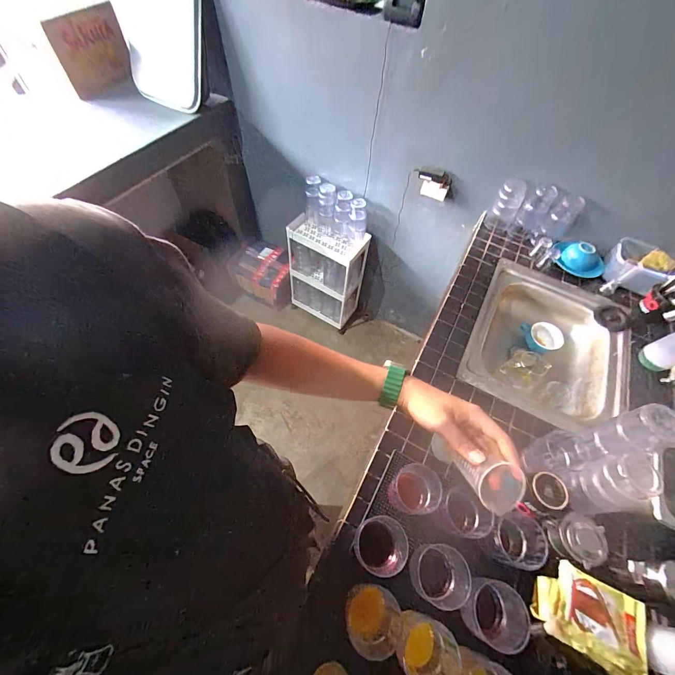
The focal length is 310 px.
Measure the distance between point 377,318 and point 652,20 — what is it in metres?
1.467

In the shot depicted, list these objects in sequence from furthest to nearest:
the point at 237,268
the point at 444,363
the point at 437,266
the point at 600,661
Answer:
the point at 237,268
the point at 437,266
the point at 444,363
the point at 600,661

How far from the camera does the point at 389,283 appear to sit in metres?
1.787

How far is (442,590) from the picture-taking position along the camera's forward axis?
53.4cm

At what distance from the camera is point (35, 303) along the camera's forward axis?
203 mm

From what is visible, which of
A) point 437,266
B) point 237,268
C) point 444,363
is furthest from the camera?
point 237,268

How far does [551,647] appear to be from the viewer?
462 millimetres

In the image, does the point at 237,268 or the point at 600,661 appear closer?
the point at 600,661

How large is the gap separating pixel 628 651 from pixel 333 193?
1.514 m

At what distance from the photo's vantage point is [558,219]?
40.04 inches

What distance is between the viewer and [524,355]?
0.962 metres

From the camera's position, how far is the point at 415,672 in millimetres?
477

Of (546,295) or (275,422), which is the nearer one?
(546,295)

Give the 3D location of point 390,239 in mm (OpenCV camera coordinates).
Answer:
(271, -501, 1608)

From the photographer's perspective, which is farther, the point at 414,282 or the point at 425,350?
the point at 414,282

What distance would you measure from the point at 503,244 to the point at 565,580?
3.201 ft

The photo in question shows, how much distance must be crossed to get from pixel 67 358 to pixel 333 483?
4.642 ft

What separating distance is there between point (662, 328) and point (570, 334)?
0.209 meters

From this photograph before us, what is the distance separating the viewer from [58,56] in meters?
1.265

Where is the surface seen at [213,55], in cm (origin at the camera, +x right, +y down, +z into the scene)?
(-59.6, -135.1, 150.6)

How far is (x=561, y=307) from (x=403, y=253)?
0.799 metres

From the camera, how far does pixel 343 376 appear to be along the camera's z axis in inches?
17.97

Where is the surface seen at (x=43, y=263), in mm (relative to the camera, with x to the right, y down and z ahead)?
(-173, -44, 185)
